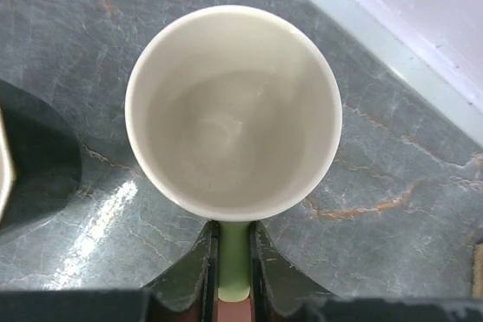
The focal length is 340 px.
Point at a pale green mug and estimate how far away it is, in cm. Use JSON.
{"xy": [234, 107], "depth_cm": 20.2}
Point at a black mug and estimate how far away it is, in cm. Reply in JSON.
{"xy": [35, 160], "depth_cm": 13.4}
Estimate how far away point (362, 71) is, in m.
0.244
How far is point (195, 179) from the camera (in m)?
0.207
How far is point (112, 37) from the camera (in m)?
0.219
